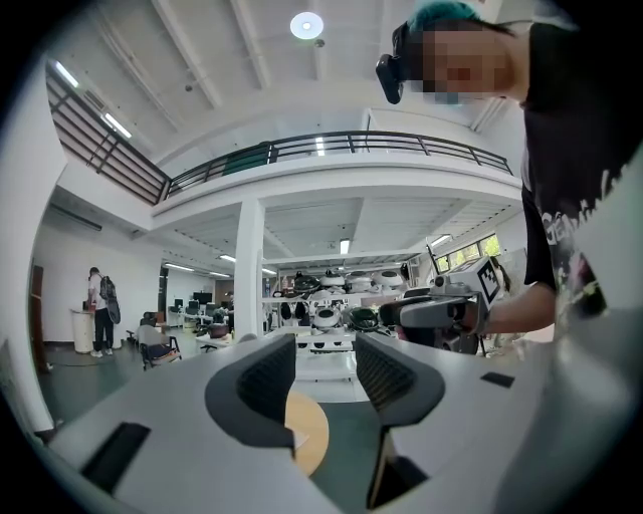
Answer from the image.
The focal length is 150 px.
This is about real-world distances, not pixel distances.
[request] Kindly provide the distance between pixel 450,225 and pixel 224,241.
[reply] 580.7 cm
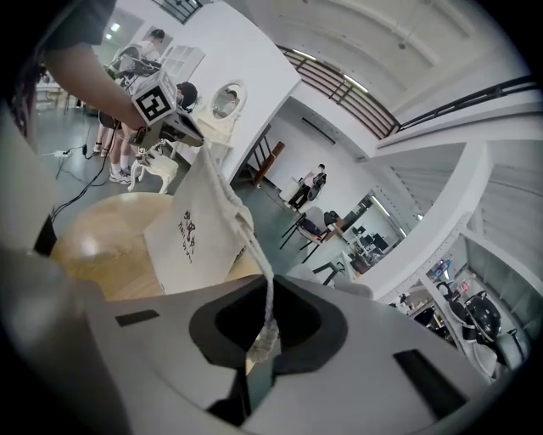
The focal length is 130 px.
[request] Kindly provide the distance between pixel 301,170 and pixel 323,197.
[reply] 113.6 cm
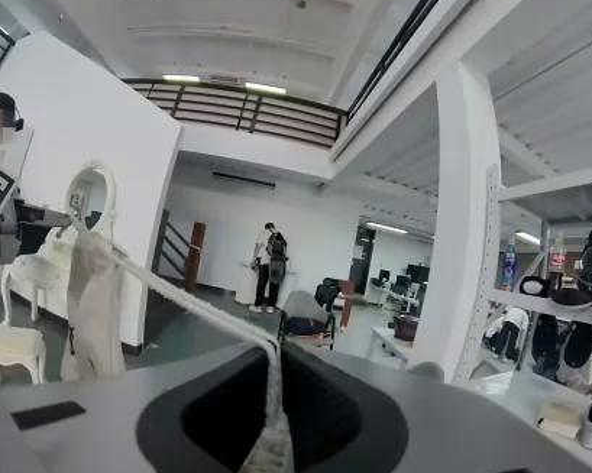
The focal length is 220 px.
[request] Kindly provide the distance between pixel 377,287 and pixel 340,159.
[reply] 409.5 cm
